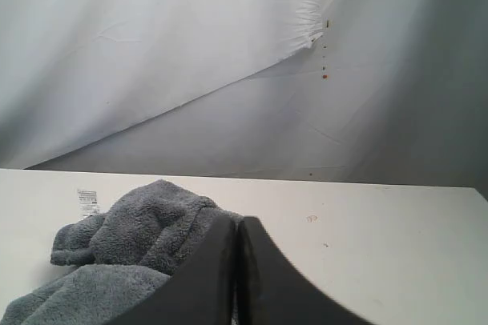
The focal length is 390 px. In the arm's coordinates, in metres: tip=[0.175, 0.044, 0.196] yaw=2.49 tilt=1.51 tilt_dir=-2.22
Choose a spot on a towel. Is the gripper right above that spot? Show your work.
Towel: pixel (143, 227)
Where the gripper would land: below the image
Error right in the image ~ -0.095 m
Error up in the image ~ 0.266 m
Image right, in the arm's axes = (cos(yaw), sin(yaw)) = (cos(2.49), sin(2.49)) = (-0.795, 0.606)
Image up, in the arm's axes = (-sin(yaw), cos(yaw)) = (-0.606, -0.795)
Move = error right * image right + error up * image up = -0.095 * (-0.795, 0.606) + 0.266 * (-0.606, -0.795) = (-0.086, -0.269) m
Target = tip + move = (0.175, 0.044) + (-0.086, -0.269) = (0.089, -0.225) m
Length of the move = sqrt((-0.086)**2 + (-0.269)**2) = 0.282 m
Lined up (within 0.02 m)? 0.282 >= 0.02, so no
